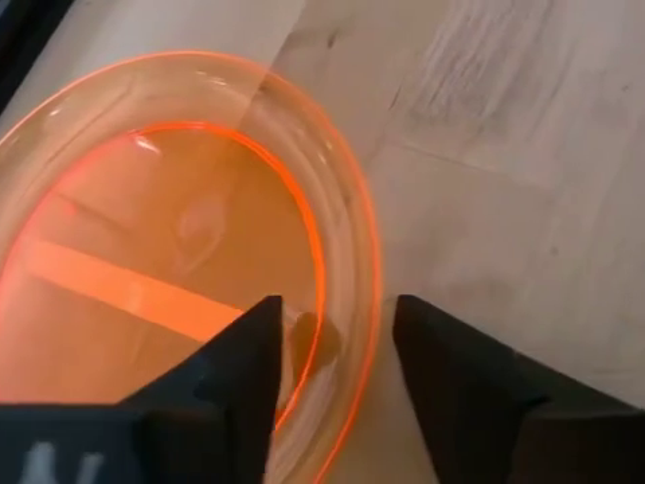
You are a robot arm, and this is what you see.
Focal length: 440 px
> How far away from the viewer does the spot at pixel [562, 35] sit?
Roughly 0.121 meters from the viewpoint.
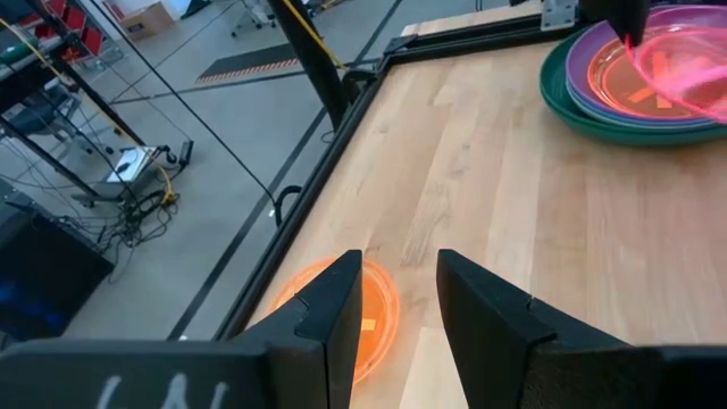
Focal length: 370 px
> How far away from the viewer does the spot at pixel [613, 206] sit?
Roughly 0.380 meters from the viewpoint.
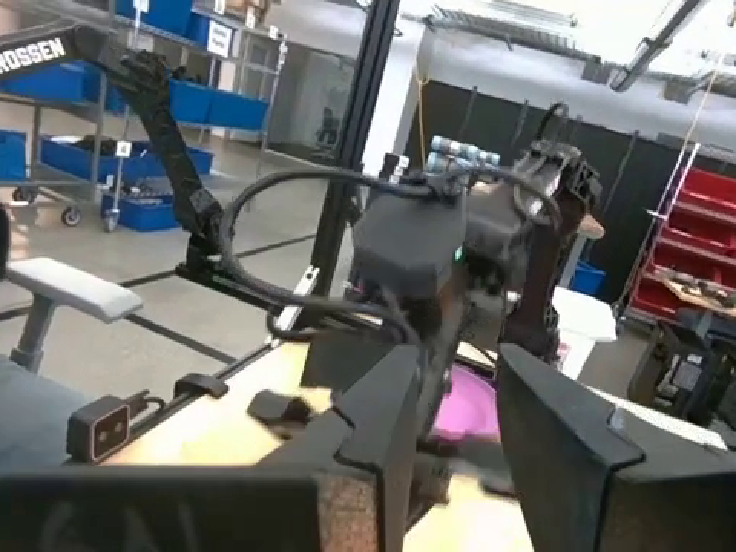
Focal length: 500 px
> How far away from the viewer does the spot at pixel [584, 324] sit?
Roughly 2.103 meters from the viewpoint.
